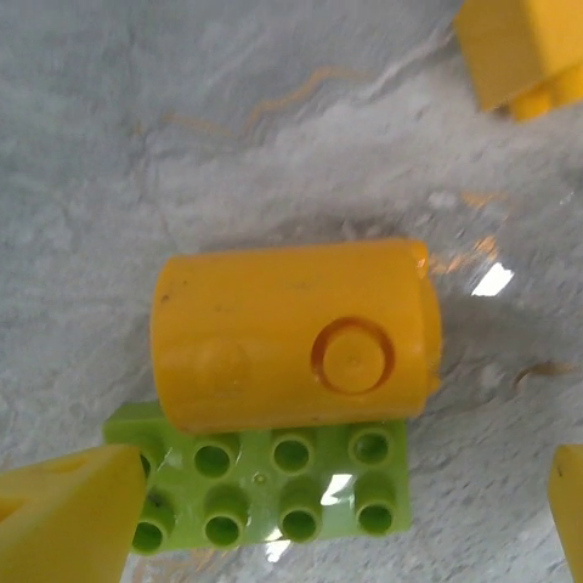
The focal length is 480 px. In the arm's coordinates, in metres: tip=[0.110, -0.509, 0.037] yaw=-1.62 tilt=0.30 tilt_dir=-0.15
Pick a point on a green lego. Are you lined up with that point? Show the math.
Green lego: pixel (226, 491)
Going straight down, the gripper lands at: (344, 457)
Error right in the image ≈ -0.026 m
Error up in the image ≈ -0.008 m
Image right, in the arm's axes = (cos(yaw), sin(yaw)) = (cos(-1.62), sin(-1.62)) = (-0.049, -0.999)
Image up, in the arm's axes = (-sin(yaw), cos(yaw)) = (0.999, -0.049)
Move = error right × image right + error up × image up = -0.026 × (-0.049, -0.999) + (-0.008) × (0.999, -0.049) = (-0.007, 0.026) m
Goal = tip + move = (0.110, -0.509) + (-0.007, 0.026) = (0.103, -0.483) m
Distance to move = √((-0.007)² + 0.026²) = 0.027 m
Lined up (within 0.02 m)? 0.027 ≥ 0.02, so no
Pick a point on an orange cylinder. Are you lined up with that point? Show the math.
Orange cylinder: pixel (321, 334)
Going straight down, the gripper lands at: (344, 457)
Error right in the image ≈ -0.005 m
Error up in the image ≈ 0.031 m
Image right, in the arm's axes = (cos(yaw), sin(yaw)) = (cos(-1.62), sin(-1.62)) = (-0.049, -0.999)
Image up, in the arm's axes = (-sin(yaw), cos(yaw)) = (0.999, -0.049)
Move = error right × image right + error up × image up = -0.005 × (-0.049, -0.999) + 0.031 × (0.999, -0.049) = (0.031, 0.003) m
Goal = tip + move = (0.110, -0.509) + (0.031, 0.003) = (0.141, -0.506) m
Distance to move = √(0.031² + 0.003²) = 0.031 m
Lined up (within 0.02 m)? 0.031 ≥ 0.02, so no
